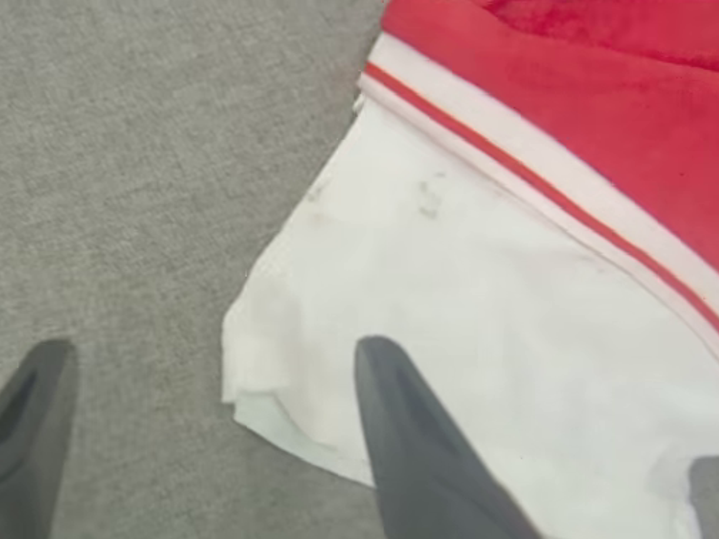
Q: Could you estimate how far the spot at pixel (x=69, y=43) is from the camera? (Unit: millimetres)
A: The depth is 214 mm.
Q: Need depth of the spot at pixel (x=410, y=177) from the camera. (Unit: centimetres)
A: 20.3 cm.
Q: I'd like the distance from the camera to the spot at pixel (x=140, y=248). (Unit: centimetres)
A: About 18.7 cm from the camera.
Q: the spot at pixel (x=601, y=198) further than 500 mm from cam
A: no
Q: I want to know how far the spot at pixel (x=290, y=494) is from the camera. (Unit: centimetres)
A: Estimated at 16.9 cm.
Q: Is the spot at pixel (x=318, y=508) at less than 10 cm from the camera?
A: no
